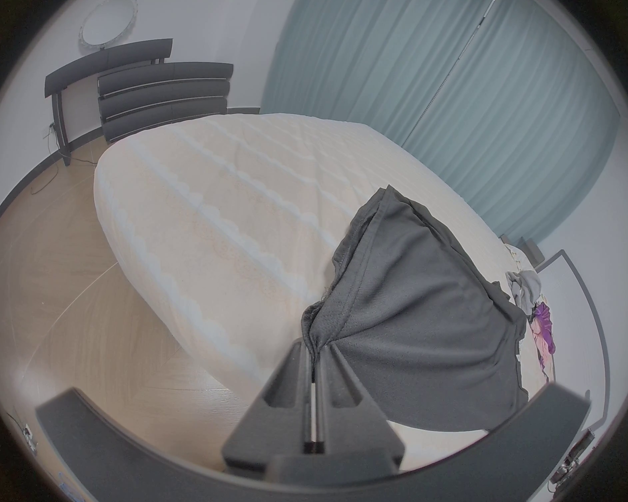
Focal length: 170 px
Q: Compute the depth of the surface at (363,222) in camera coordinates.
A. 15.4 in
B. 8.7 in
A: B
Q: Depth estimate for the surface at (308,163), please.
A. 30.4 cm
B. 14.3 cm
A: A
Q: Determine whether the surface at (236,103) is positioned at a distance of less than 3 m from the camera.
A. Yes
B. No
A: A
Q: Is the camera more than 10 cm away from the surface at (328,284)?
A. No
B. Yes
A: B
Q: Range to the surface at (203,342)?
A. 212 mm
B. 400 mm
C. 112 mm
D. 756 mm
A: C
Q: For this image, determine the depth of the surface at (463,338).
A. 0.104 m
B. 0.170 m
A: B
